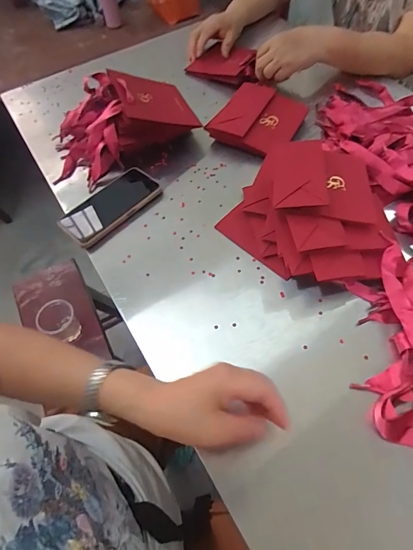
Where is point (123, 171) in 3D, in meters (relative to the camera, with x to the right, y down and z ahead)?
(-0.148, -0.185, 0.593)

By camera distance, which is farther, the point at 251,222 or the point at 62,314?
the point at 62,314

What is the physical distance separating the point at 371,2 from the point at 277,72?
41.7 cm

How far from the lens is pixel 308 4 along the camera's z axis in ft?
2.97

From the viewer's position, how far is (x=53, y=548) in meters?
0.24

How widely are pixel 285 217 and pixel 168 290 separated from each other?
0.625ft

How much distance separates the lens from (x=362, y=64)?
0.69 meters

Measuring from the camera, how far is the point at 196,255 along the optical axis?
49.8 centimetres

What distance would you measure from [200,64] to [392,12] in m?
0.46

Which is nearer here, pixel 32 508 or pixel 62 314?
pixel 32 508

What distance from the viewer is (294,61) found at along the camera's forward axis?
65.2cm

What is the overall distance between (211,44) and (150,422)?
82.1 cm

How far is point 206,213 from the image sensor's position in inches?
21.18

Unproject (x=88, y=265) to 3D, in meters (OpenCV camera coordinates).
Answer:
(-0.520, -0.043, 1.491)

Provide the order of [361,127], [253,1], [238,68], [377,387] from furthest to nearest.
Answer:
1. [253,1]
2. [238,68]
3. [361,127]
4. [377,387]

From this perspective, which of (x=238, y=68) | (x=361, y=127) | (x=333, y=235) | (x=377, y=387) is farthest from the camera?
(x=238, y=68)

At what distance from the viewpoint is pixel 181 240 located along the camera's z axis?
1.682ft

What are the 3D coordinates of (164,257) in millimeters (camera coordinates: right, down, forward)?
(-62, -26, 498)

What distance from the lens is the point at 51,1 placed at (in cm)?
130.6

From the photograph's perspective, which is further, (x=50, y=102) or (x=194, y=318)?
(x=50, y=102)

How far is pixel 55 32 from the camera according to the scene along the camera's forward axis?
4.512ft

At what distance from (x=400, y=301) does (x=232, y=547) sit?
398mm

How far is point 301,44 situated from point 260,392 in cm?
64.6
